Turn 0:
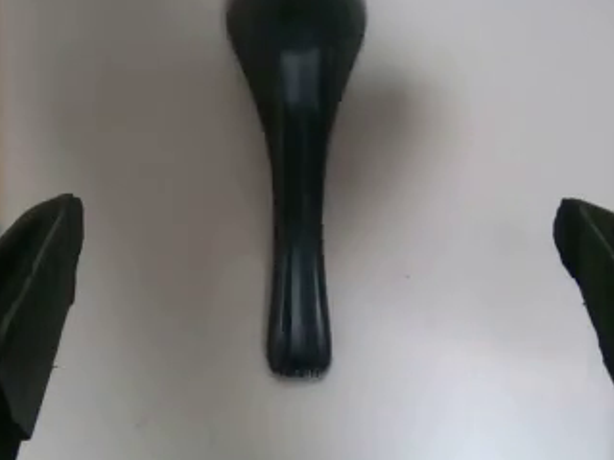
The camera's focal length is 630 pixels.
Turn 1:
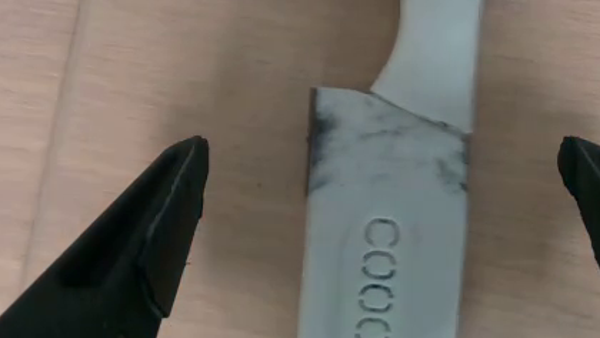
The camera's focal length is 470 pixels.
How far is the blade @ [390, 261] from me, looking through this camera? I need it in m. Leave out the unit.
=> 0.126
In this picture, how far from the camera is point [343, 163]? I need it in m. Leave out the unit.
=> 0.129
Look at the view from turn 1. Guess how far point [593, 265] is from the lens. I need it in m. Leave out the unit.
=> 0.136
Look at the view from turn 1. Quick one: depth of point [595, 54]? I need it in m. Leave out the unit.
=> 0.143
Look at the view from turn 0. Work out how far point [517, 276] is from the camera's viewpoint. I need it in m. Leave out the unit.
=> 0.229
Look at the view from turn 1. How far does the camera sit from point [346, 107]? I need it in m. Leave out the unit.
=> 0.132
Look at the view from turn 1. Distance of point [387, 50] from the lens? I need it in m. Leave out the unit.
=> 0.150
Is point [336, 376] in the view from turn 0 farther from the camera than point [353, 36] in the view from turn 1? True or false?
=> true
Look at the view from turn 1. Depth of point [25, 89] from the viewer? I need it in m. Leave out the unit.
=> 0.162
